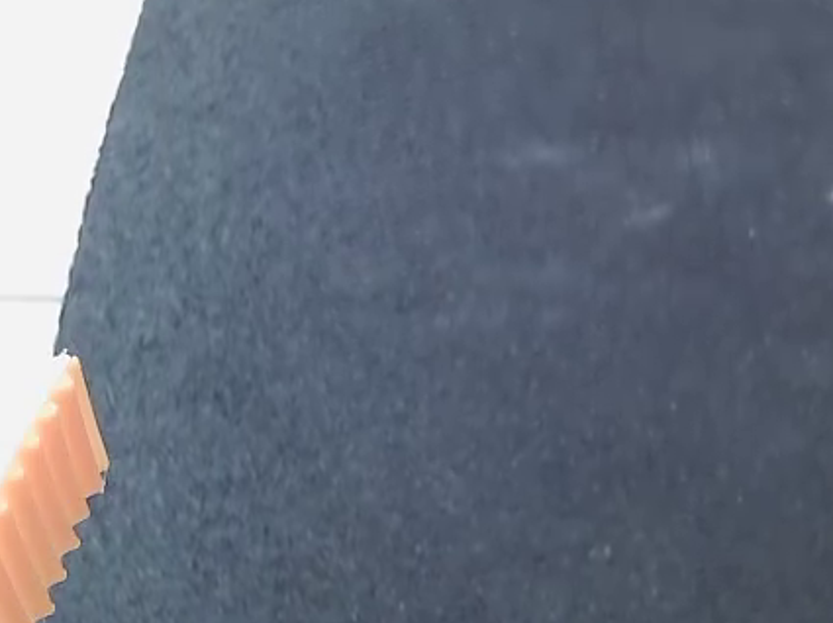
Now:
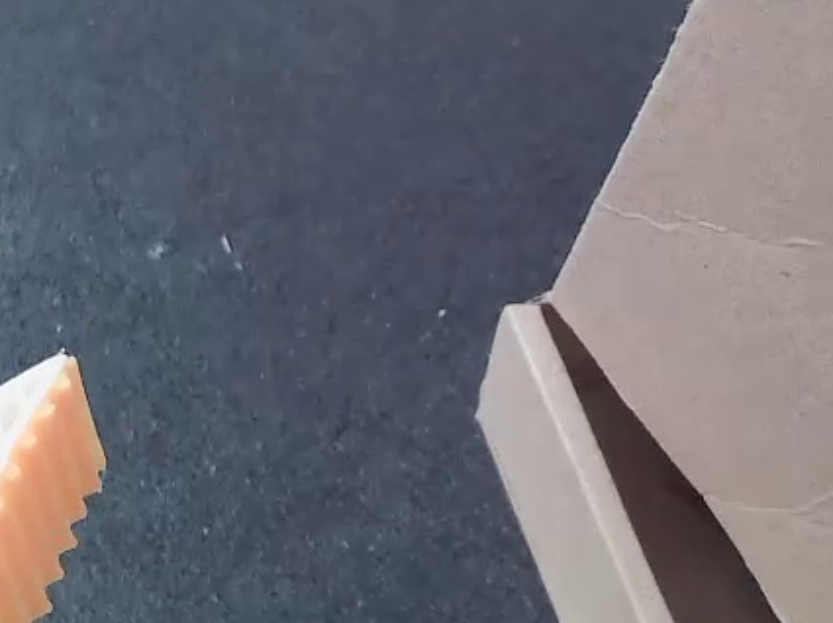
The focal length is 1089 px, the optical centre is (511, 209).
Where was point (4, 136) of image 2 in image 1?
[711, 90]
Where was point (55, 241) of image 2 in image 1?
[754, 172]
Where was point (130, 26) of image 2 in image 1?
[811, 40]
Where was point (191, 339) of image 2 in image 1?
out of view
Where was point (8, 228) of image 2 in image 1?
[714, 155]
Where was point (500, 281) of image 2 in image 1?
out of view
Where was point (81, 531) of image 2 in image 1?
[751, 376]
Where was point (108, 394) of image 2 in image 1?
[789, 284]
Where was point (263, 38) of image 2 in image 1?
out of view
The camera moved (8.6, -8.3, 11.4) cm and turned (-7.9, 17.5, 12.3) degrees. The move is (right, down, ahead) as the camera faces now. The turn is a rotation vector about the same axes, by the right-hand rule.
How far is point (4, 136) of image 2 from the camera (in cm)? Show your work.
Match in image 1: (711, 90)
Lens distortion: too large to triangulate
Depth: about 29.1 cm
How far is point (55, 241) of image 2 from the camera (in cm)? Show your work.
Match in image 1: (754, 172)
Lens distortion: too large to triangulate
Depth: about 27.9 cm
